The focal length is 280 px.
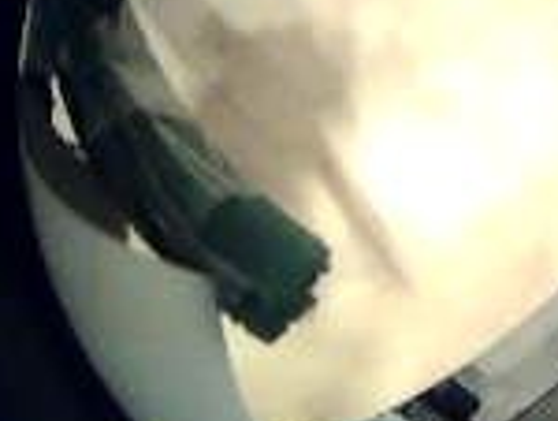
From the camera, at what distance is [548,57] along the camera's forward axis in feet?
0.353

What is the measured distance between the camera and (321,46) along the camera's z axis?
0.157 metres

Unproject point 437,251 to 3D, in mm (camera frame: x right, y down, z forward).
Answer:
(90, 30, 166)

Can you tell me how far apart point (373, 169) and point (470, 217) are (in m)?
0.068

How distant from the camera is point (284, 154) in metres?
0.177

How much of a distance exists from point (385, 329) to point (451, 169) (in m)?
0.116

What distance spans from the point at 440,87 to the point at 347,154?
0.068 m

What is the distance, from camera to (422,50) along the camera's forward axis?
138 millimetres

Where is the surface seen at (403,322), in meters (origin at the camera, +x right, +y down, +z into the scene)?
(0.068, 0.076, 0.186)

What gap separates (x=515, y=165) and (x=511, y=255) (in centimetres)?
6.4

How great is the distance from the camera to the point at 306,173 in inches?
6.92

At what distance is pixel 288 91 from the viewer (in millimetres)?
168

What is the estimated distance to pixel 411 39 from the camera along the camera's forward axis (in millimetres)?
139

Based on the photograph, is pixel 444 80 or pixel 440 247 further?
pixel 440 247

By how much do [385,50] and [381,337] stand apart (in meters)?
0.182

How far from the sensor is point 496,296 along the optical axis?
16.5 cm

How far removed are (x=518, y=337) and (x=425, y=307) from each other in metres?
1.107

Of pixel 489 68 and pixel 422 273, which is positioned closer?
pixel 489 68

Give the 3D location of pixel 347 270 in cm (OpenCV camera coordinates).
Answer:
(3.7, 3.6, 18.5)

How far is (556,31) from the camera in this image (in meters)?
0.100
